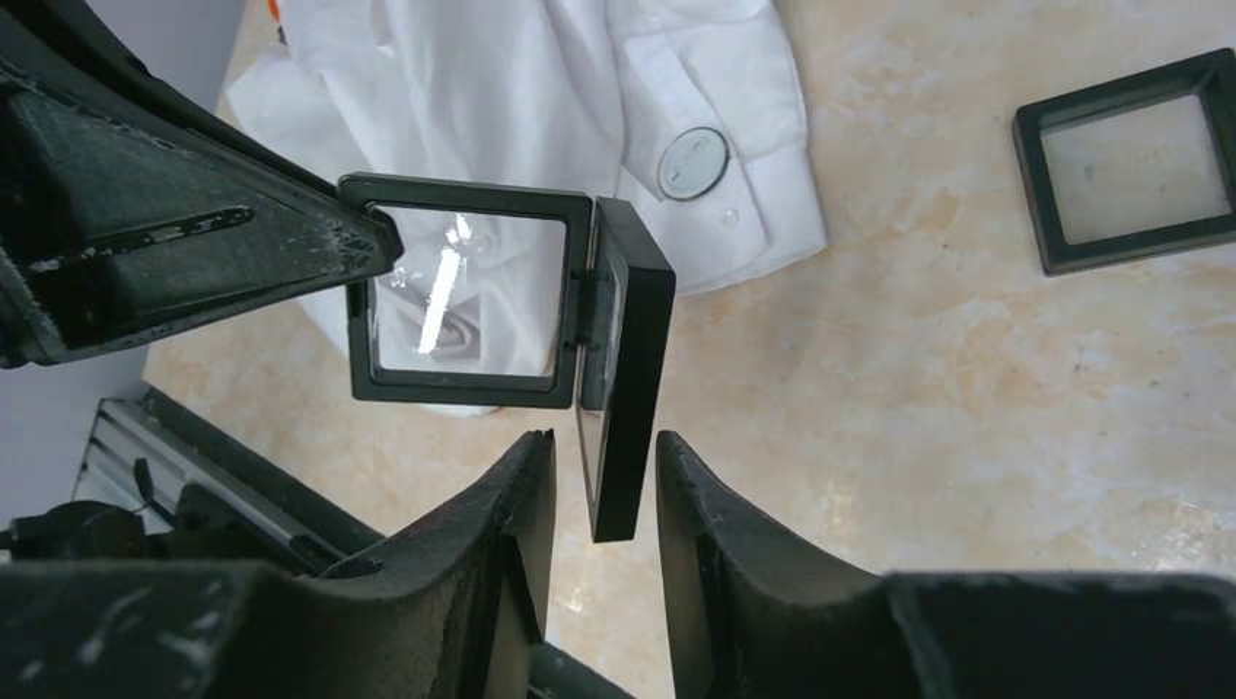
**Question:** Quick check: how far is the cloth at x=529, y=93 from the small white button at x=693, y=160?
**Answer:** Approximately 9.7 cm.

